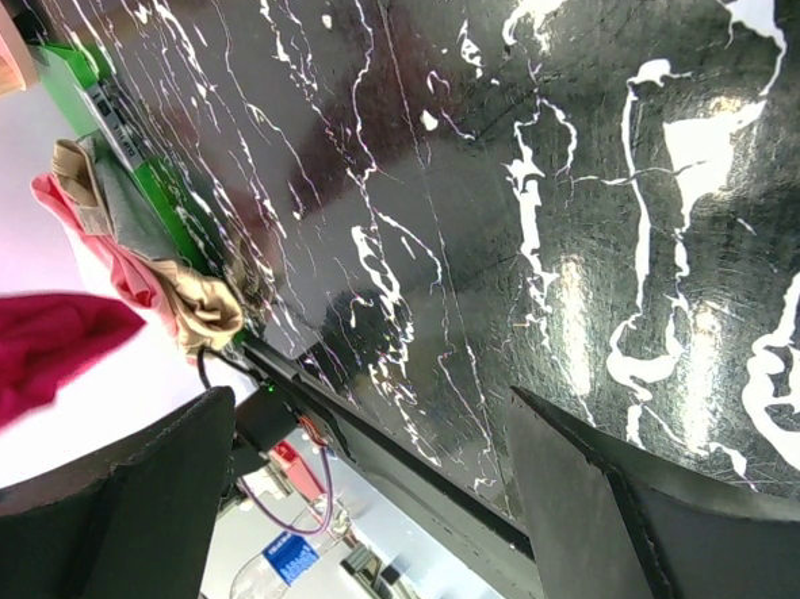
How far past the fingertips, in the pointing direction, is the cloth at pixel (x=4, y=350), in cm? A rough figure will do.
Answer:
16 cm
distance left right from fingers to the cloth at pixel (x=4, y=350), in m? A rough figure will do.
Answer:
0.27 m left
